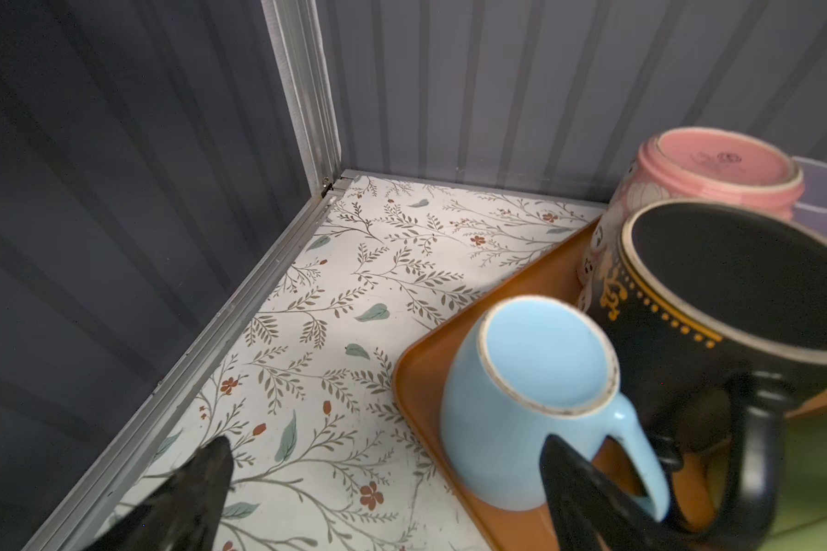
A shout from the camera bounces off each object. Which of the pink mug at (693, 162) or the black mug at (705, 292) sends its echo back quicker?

The black mug.

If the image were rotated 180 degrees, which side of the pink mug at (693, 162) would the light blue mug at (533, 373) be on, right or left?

Right.

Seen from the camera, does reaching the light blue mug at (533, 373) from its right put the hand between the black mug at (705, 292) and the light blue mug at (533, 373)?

Yes.

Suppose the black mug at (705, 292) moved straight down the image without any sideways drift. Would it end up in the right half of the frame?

Yes.

